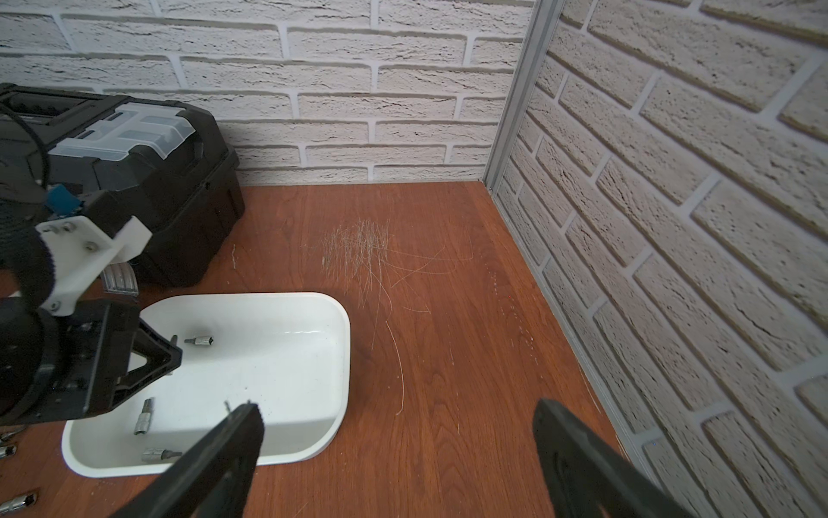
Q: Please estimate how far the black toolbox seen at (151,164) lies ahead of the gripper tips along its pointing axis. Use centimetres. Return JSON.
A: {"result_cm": 27.4}
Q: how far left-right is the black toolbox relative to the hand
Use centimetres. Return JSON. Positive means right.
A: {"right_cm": -28.7}
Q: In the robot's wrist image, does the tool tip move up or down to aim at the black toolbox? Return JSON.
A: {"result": "up"}
